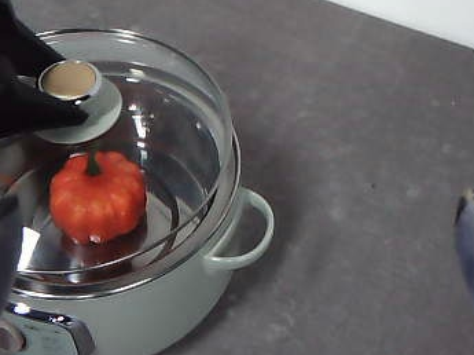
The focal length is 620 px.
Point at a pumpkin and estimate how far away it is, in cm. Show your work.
Location: (100, 194)
Endpoints: (48, 198), (146, 198)
Size in pixels = 146 - 48 = 98 px
Physical size ≈ 8.1 cm
Depth = focal length * physical size / size in pixels = 620 * 8.1 / 98 = 51.2 cm
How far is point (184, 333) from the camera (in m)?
0.506
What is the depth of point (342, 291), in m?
0.578
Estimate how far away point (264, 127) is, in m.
0.719
